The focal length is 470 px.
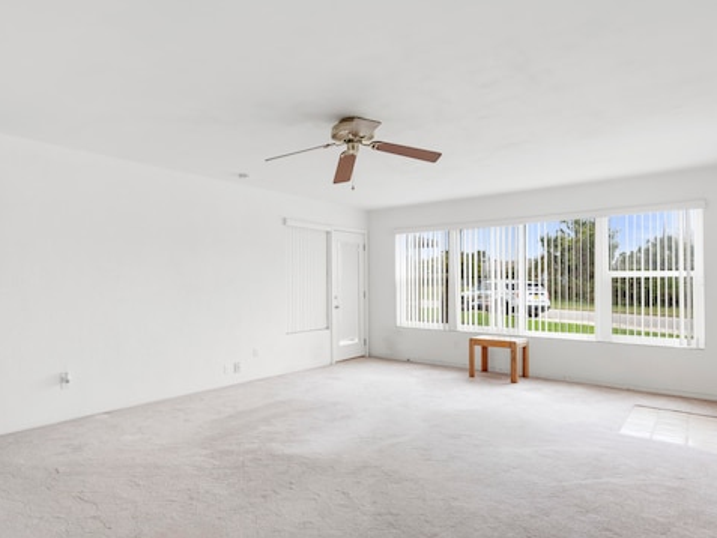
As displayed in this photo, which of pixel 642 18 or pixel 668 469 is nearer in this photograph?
pixel 642 18

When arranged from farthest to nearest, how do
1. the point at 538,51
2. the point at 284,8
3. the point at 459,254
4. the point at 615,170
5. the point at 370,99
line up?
the point at 459,254 > the point at 615,170 > the point at 370,99 > the point at 538,51 > the point at 284,8

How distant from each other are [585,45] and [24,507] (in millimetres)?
4023

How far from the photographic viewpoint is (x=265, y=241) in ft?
20.6

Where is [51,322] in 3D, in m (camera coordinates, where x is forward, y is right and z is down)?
(4.11, -2.81, 0.49)

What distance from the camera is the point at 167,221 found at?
511cm

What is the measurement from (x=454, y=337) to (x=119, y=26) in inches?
240

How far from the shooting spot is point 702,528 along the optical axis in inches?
102

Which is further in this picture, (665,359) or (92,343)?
(665,359)

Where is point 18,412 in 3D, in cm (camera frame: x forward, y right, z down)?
(384, -295, 124)

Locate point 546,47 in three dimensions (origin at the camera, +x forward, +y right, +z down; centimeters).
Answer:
(266, 99, -118)

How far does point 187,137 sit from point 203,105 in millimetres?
786

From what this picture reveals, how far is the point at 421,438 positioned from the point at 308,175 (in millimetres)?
3105

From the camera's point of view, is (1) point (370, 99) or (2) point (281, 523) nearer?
(2) point (281, 523)

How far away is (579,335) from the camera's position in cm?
633

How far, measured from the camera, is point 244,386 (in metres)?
5.63

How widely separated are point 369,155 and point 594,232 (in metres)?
3.28

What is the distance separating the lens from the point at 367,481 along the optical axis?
304 cm

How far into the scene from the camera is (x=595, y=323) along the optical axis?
617 centimetres

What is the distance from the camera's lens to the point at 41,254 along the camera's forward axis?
406 cm

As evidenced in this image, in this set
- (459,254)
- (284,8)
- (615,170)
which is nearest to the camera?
(284,8)

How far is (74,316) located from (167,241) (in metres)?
1.26

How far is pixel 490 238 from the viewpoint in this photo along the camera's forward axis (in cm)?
705
